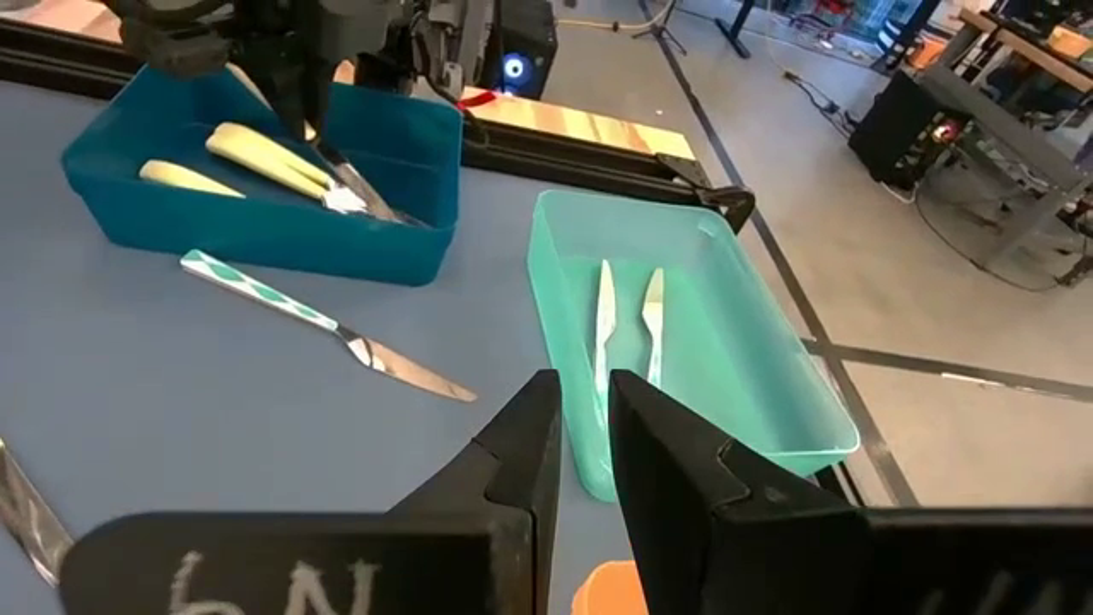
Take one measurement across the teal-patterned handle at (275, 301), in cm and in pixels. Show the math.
True size ≈ 12.2 cm
Opposite edges: (184, 256), (334, 331)
Size in the image = √((334 - 184)² + (331 - 256)²) = 168 px
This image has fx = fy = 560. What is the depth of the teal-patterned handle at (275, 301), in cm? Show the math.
Depth = focal length × true size / size in the image = 560 × 12.2 / 168 = 40.7 cm
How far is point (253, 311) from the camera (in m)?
0.386
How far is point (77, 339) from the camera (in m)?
0.335
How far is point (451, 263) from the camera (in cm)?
47.6
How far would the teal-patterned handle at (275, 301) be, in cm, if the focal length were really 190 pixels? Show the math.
Depth = focal length × true size / size in the image = 190 × 12.2 / 168 = 13.8 cm
